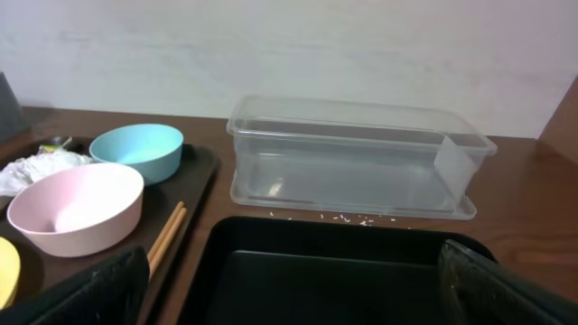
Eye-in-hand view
The spot at (507, 63) is further than the white bowl at (78, 208) by how much in centimetres? 21.2 cm
The spot at (153, 212) is further than the spot at (523, 294) by how much in centimetres? 29.3 cm
The blue bowl at (136, 151) is further than the spot at (558, 286) by how much in centimetres? 14.8 cm
If you stretched a string from the spot at (523, 294) straight to the white bowl at (78, 208), how long would it be in centimetres? 40.3 cm
The spot at (507, 63) from the blue bowl at (136, 151), distance in centimetres? 67.8 cm
Say whether the spot at (105, 172) is located less than 70 cm from the camera that shot this. yes
The spot at (480, 170): less than 100 cm from camera? yes
Need depth of the spot at (429, 217) from the camera. Measure in centimetres. 37.6 cm
